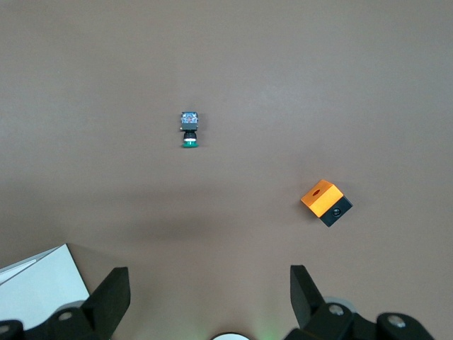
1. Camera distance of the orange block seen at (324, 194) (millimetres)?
I'd say 581 millimetres.
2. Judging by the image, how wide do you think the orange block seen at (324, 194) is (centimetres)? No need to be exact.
Maybe 7 centimetres.
